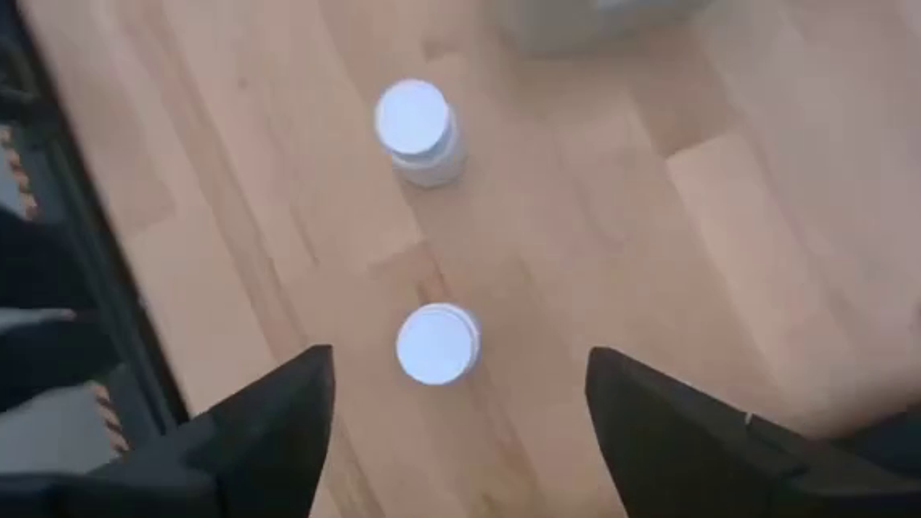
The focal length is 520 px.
**Question:** With fingers that open to 2 centimetres, is the white cap near (x=437, y=338) narrow enough for the gripper to close around it?
A. No B. Yes
**Answer:** A

**Question:** Hey, the place where the white cap near (x=437, y=338) is: how would the bottle near (x=415, y=119) have to move to get there, in the camera's left/right, up/down and forward/back?
A. 1.0 centimetres right, 9.9 centimetres up, 0.7 centimetres back B. 1.0 centimetres right, 9.9 centimetres down, 0.7 centimetres back
**Answer:** B

